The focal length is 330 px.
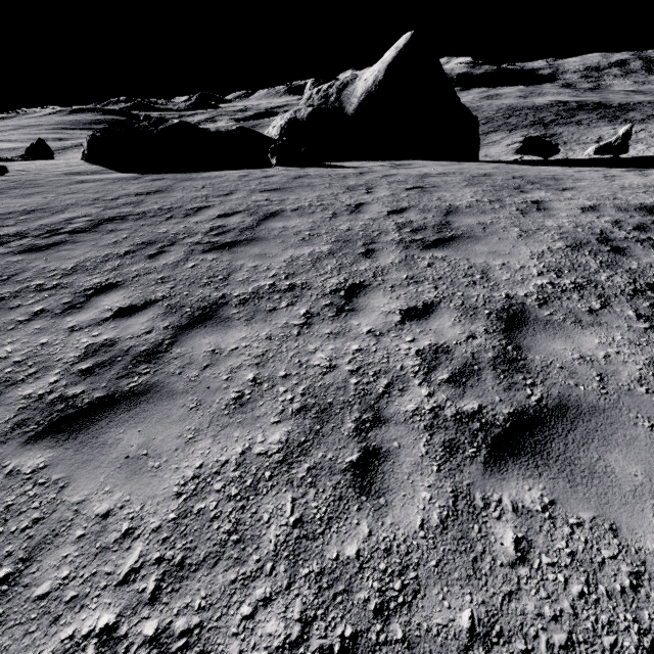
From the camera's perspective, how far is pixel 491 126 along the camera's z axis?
50719 millimetres

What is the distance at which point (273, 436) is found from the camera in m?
2.94

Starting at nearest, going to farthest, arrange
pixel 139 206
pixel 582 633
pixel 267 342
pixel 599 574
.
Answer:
pixel 582 633, pixel 599 574, pixel 267 342, pixel 139 206

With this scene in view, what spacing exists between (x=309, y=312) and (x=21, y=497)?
3.30m

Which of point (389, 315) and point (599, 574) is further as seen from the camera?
point (389, 315)

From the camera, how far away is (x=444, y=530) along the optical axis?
7.39 feet

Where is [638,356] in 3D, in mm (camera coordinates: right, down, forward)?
(3271, 306, 3438)

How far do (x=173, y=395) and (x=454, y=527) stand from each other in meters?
2.82

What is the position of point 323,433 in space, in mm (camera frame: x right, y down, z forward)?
(-32, 958, 2934)

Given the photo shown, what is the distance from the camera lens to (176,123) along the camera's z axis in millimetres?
18047

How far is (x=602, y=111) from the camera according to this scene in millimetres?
51750

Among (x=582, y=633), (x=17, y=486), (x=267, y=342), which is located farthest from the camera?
(x=267, y=342)

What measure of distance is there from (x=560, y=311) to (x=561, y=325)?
329 mm

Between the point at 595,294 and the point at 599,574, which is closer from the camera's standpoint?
the point at 599,574

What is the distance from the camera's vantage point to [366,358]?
369cm

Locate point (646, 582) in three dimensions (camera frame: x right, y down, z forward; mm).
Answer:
(1913, 1534, 1959)

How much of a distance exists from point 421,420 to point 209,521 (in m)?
1.90

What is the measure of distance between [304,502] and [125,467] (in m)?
1.59

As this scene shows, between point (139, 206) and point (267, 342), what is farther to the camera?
point (139, 206)

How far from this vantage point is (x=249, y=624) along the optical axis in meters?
1.93

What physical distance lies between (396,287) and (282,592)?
3.85 metres

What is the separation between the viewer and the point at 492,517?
2.30 metres

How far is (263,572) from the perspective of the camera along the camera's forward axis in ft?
6.98
